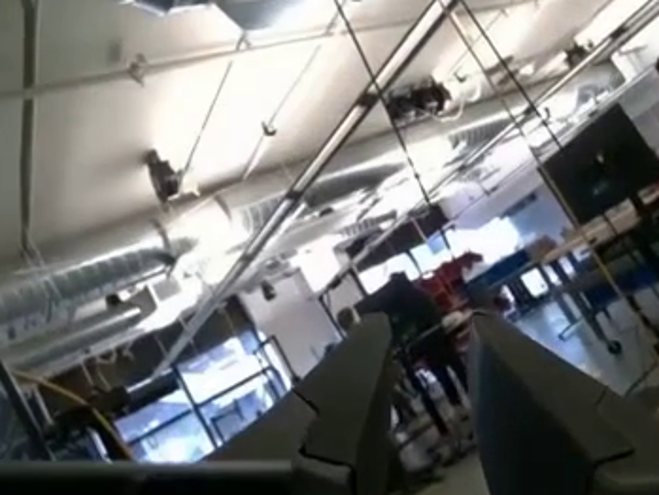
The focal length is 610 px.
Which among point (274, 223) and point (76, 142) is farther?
point (274, 223)

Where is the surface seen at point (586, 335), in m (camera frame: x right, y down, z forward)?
(1.969, 0.672, 4.558)

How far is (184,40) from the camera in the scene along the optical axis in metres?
3.216

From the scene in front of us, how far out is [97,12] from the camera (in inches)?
109.78

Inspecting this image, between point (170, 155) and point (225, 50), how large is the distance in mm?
999

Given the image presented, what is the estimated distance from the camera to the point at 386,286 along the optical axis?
4595mm

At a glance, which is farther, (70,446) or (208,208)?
(208,208)

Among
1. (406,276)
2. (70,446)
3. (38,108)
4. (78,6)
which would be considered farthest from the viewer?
(406,276)

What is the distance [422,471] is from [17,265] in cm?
322.0

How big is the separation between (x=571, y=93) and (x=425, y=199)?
58.02 inches

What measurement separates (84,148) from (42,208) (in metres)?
0.634

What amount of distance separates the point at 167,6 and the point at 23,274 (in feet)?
9.083

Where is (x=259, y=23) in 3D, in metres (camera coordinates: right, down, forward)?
(-0.289, -0.942, 2.572)

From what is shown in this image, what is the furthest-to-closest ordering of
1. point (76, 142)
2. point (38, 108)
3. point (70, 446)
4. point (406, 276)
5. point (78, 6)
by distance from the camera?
1. point (406, 276)
2. point (76, 142)
3. point (38, 108)
4. point (78, 6)
5. point (70, 446)

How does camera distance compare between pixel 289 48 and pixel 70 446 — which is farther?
pixel 289 48

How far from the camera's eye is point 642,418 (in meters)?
0.066

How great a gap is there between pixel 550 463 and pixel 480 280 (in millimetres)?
4698

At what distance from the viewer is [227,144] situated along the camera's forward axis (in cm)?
438.0

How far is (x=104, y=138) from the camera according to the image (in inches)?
144.44

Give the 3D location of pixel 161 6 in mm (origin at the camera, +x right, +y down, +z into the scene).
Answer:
(-596, -863, 2209)

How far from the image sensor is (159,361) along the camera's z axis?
5.260m

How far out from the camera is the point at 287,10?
2.564 meters

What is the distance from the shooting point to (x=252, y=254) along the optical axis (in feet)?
17.020
